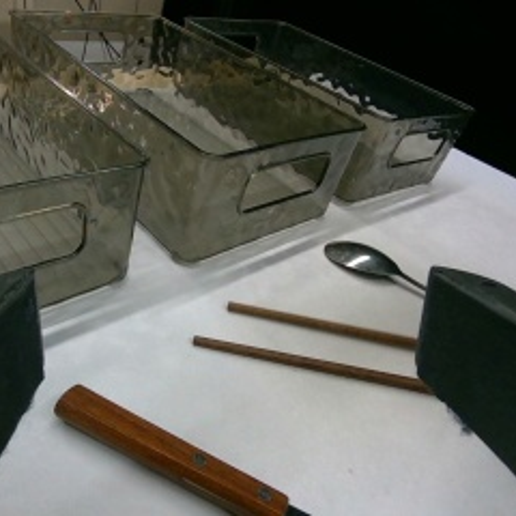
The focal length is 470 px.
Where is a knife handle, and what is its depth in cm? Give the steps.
Pixel: (91, 413)
Edges: (162, 473), (180, 439)
Apparent size = sqrt((180 - 162)^2 + (473 - 439)^2) = 38 px
True size: about 1.4 cm
Distance from the camera = focal length * true size / apparent size = 470 * 1.4 / 38 = 17.3 cm
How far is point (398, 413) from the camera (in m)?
0.233
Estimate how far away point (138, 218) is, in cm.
31.1
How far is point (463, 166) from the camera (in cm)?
51.9
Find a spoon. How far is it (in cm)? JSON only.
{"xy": [355, 256], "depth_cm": 33.0}
